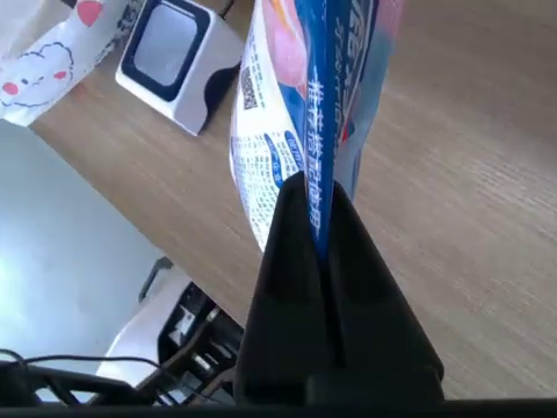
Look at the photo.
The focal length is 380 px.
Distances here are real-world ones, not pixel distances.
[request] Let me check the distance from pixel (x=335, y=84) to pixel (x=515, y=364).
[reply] Roughly 30.5 centimetres
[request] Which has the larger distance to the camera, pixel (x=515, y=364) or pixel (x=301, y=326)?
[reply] Pixel (x=515, y=364)
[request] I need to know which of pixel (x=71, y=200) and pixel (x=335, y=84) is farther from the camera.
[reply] Pixel (x=71, y=200)
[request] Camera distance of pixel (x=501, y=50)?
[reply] Roughly 32.2 centimetres
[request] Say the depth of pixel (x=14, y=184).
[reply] Roughly 165.9 centimetres
